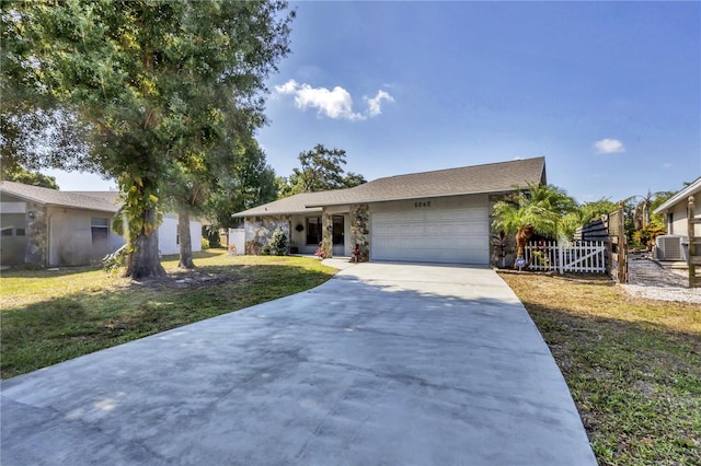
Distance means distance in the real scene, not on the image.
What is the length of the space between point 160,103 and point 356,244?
9.31m

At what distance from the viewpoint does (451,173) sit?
15320 millimetres

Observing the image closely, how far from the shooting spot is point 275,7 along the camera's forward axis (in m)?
10.2

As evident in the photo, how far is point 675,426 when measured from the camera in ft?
7.34

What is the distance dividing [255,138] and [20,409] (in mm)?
11483

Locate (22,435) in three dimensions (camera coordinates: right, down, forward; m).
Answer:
(-2.27, 1.40, 2.16)

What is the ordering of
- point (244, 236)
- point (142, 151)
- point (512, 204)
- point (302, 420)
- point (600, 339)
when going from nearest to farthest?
1. point (302, 420)
2. point (600, 339)
3. point (142, 151)
4. point (512, 204)
5. point (244, 236)

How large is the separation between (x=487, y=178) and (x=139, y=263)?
12.8m

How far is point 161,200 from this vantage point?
31.7 ft

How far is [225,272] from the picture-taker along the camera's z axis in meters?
11.1

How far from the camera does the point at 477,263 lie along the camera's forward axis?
12.0 m

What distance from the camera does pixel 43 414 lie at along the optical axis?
95.8 inches

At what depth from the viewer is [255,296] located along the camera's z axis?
7.08 m

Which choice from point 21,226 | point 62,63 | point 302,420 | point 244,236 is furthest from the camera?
point 244,236

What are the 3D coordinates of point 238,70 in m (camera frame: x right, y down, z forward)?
(-3.38, -4.90, 9.42)

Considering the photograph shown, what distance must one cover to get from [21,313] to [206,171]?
5598 millimetres

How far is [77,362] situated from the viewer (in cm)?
352

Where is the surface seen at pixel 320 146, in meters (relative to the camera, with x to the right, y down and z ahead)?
(-3.48, -10.05, 36.09)

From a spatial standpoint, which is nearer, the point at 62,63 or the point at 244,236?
the point at 62,63

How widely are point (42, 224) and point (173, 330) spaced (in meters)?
13.8

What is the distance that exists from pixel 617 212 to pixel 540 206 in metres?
2.00

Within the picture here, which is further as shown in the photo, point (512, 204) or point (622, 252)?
point (512, 204)

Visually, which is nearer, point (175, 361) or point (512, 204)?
point (175, 361)
